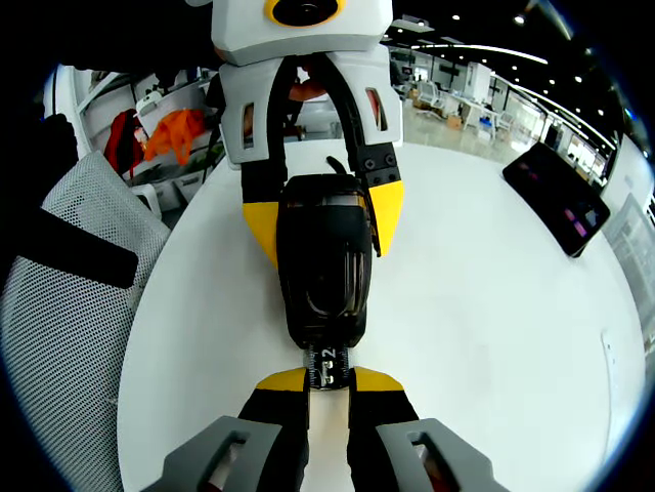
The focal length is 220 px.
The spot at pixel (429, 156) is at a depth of 337 millimeters.
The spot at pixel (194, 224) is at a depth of 231 millimeters.
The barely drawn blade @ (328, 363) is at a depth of 114 millimeters.
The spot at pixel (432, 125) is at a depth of 2699 millimeters.
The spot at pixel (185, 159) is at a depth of 730 millimeters.
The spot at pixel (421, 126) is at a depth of 2596 millimeters.
